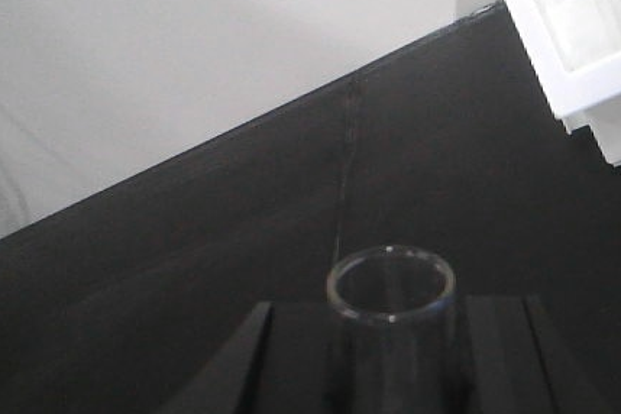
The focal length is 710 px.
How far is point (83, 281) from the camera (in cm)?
57.1
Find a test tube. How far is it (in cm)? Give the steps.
Pixel: (393, 407)
Endpoints: (344, 397), (450, 395)
Size in pixels = √((450 − 344)² + (397 − 395)²) = 106 px
Real size ≈ 1.4 cm
Distance from the camera = focal length × real size / size in pixels = 710 × 1.4 / 106 = 9.4 cm
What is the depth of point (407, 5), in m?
0.58
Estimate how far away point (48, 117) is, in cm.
64.0
